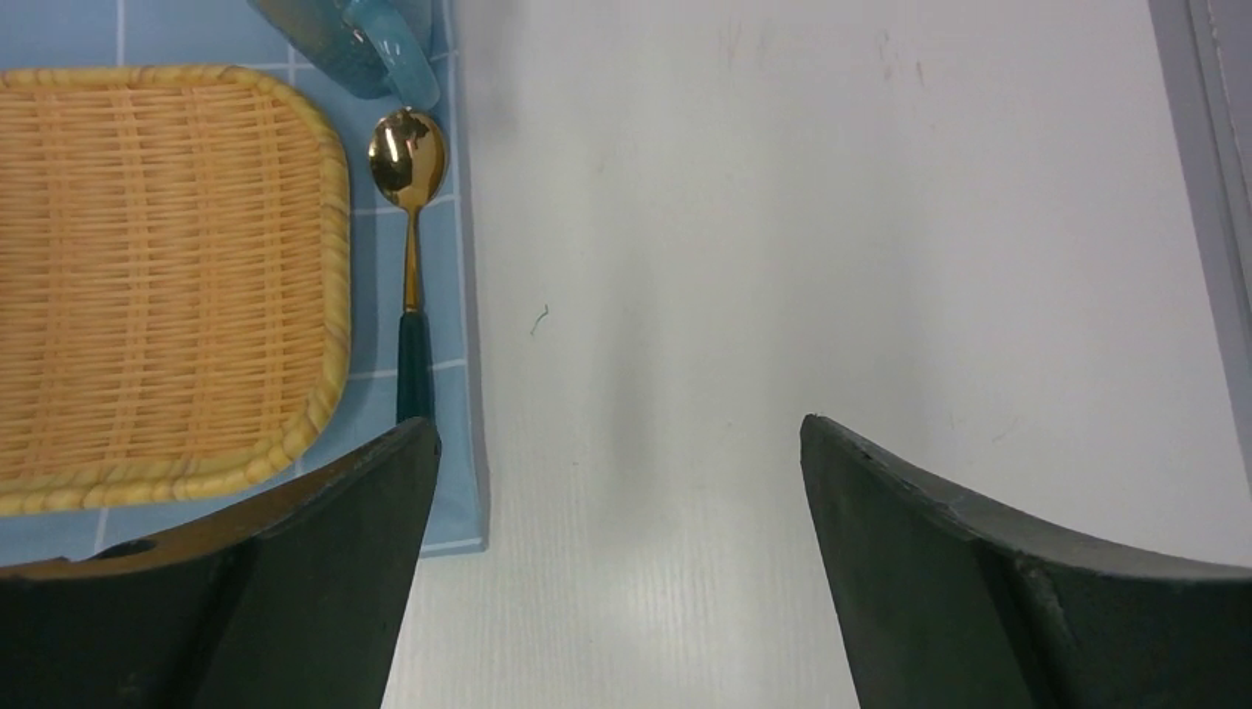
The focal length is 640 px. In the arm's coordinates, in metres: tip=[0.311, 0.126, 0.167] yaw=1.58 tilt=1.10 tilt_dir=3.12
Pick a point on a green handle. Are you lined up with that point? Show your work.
Green handle: pixel (415, 395)
Where the gripper would land if lowered straight down: (595, 461)
Offset right in the picture ≈ -0.083 m
Offset up in the picture ≈ 0.028 m
Picture right, in the arm's axes = (cos(yaw), sin(yaw)) = (cos(1.58), sin(1.58)) = (-0.009, 1.000)
Picture up, in the arm's axes = (-sin(yaw), cos(yaw)) = (-1.000, -0.009)
Move = offset right * picture right + offset up * picture up = -0.083 * (-0.009, 1.000) + 0.028 * (-1.000, -0.009) = (-0.027, -0.083) m
Target = tip + move = (0.311, 0.126) + (-0.027, -0.083) = (0.284, 0.043) m
Distance to move = sqrt((-0.027)^2 + (-0.083)^2) = 0.087 m
Lined up (within 0.02 m)? 0.087 >= 0.02, so no
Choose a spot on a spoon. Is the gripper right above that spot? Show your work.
Spoon: pixel (406, 144)
Where the gripper would land if lowered straight down: (595, 461)
Offset right in the picture ≈ -0.091 m
Offset up in the picture ≈ 0.144 m
Picture right, in the arm's axes = (cos(yaw), sin(yaw)) = (cos(1.58), sin(1.58)) = (-0.009, 1.000)
Picture up, in the arm's axes = (-sin(yaw), cos(yaw)) = (-1.000, -0.009)
Move = offset right * picture right + offset up * picture up = -0.091 * (-0.009, 1.000) + 0.144 * (-1.000, -0.009) = (-0.143, -0.092) m
Target = tip + move = (0.311, 0.126) + (-0.143, -0.092) = (0.168, 0.034) m
Distance to move = sqrt((-0.143)^2 + (-0.092)^2) = 0.170 m
Lined up (within 0.02 m)? 0.170 >= 0.02, so no
